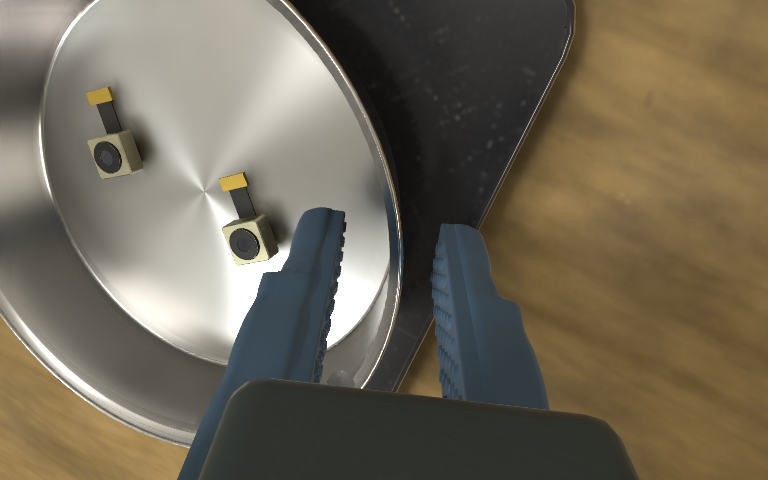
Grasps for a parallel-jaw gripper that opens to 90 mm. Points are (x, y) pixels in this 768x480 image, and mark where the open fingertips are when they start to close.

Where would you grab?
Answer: [[210, 245], [305, 225]]

